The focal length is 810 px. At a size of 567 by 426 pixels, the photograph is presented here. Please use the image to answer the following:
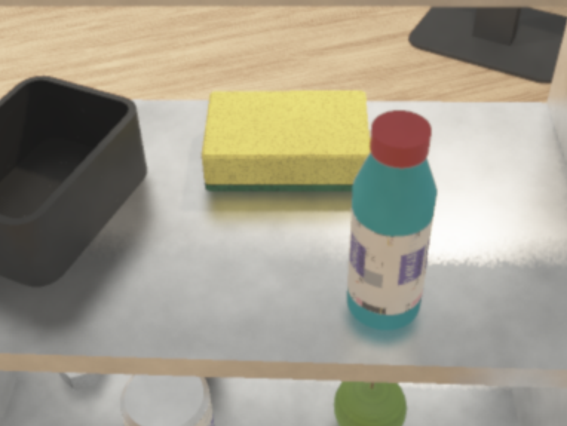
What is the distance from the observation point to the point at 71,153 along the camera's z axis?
23.39 inches

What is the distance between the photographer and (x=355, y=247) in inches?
17.66

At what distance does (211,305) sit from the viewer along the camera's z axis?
49.7cm

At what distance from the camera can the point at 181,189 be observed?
57.0 cm

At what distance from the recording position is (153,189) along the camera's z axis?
570mm

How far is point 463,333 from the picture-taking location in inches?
18.87
